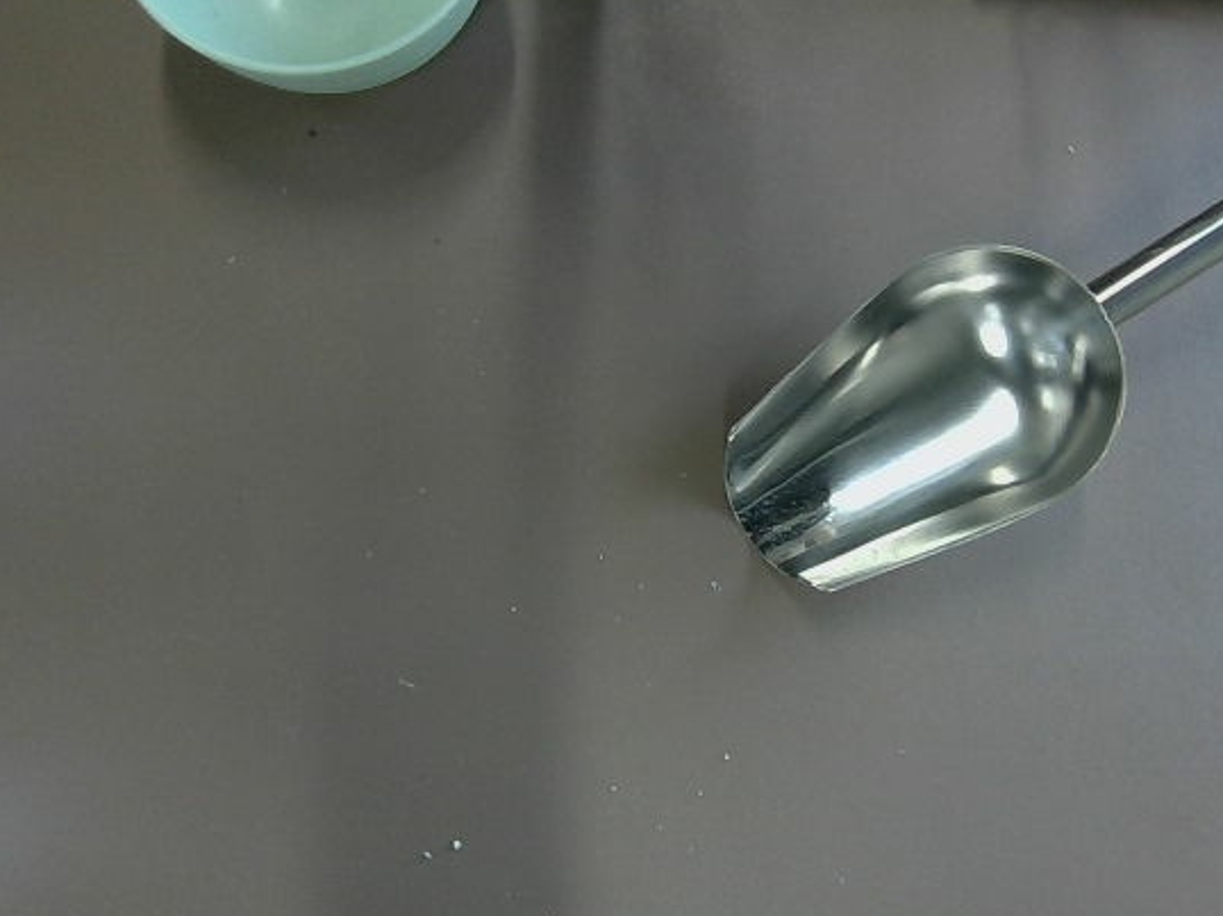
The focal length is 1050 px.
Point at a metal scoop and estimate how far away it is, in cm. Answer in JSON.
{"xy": [951, 439], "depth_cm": 38.2}
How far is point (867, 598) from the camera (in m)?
0.399
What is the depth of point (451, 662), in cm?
38.9
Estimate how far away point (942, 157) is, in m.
0.422
